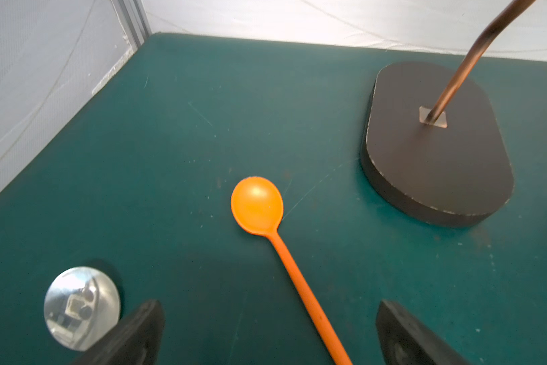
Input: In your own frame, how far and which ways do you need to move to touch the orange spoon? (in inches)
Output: 0.4 inches left, 0.0 inches up, 3.5 inches forward
